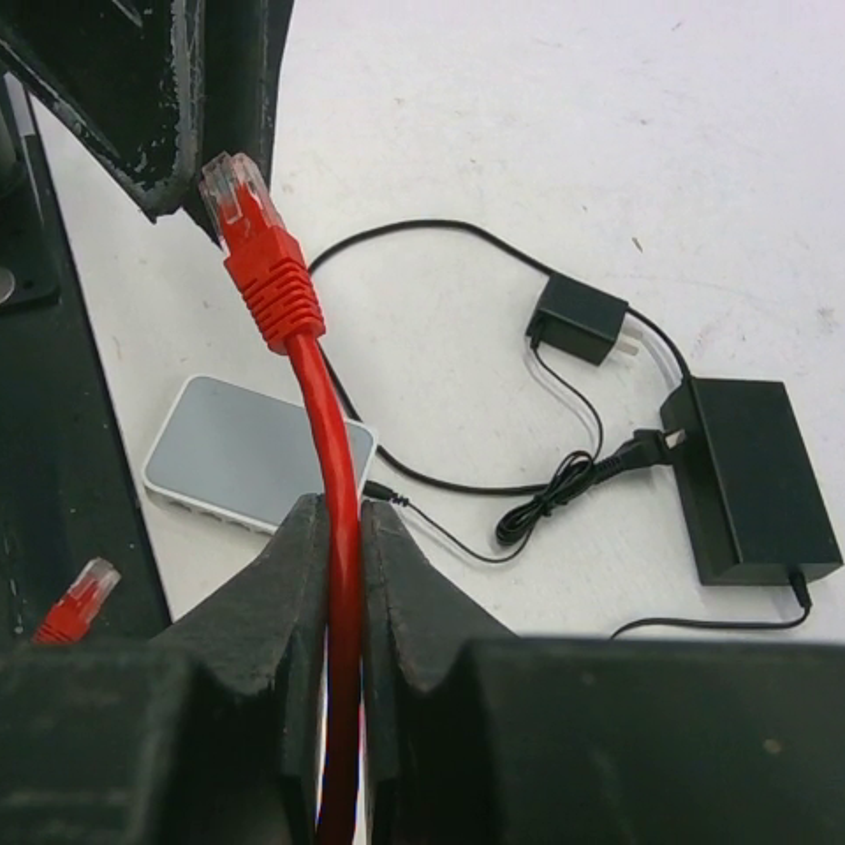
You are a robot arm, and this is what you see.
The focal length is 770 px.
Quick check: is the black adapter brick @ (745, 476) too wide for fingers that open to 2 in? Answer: Yes.
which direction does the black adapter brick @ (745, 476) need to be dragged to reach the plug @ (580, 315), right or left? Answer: Left.
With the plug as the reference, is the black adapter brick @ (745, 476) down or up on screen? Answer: Down.
